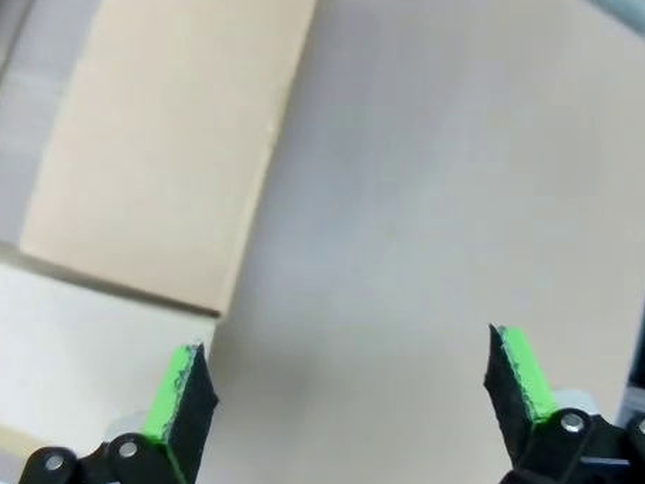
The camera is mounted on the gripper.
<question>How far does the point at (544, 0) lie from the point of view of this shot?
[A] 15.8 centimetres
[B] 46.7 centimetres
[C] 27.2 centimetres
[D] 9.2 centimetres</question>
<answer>B</answer>
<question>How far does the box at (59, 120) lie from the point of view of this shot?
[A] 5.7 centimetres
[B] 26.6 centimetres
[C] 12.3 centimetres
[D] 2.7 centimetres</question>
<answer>B</answer>
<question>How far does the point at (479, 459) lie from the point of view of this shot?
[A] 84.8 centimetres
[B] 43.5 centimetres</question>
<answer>B</answer>
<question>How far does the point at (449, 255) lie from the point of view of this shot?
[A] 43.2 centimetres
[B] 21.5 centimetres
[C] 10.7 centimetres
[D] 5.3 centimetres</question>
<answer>A</answer>
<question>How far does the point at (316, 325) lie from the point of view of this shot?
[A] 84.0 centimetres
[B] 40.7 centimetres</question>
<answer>B</answer>
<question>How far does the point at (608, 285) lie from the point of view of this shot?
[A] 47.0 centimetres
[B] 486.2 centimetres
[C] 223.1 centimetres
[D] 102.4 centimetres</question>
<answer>A</answer>
